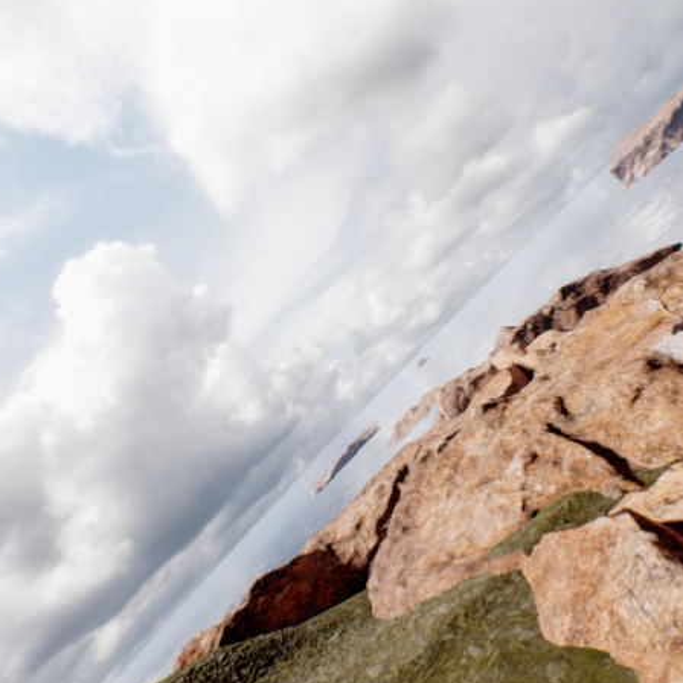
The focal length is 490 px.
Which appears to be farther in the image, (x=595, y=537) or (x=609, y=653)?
(x=595, y=537)

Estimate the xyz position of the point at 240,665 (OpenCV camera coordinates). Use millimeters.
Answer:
(-8217, 26088, 39145)

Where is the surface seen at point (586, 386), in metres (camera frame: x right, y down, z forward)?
(20.29, 3.79, 41.81)

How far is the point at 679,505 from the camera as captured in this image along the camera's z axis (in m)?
22.4

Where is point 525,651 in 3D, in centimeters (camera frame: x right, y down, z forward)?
(718, 1223, 1974)

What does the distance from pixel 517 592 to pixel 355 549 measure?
45.3 m

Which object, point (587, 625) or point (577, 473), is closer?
point (587, 625)

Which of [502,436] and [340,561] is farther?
[340,561]

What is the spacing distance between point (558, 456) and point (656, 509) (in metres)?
14.3

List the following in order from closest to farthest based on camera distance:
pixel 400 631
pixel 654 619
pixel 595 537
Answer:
pixel 654 619
pixel 595 537
pixel 400 631

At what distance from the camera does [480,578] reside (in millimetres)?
29388

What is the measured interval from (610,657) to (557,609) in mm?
3633

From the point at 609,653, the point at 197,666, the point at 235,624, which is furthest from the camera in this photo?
the point at 235,624

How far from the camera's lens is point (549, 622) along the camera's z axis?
20.3 metres

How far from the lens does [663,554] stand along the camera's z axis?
16.2 m

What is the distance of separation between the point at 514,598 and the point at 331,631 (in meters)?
22.2

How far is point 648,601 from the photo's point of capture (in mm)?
16152

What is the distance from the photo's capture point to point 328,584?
58.8 m

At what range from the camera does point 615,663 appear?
1635 centimetres

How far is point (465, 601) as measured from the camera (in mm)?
27475

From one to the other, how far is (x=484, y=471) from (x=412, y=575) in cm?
1427

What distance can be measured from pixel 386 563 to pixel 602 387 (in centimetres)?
2501

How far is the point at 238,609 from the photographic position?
53.0m
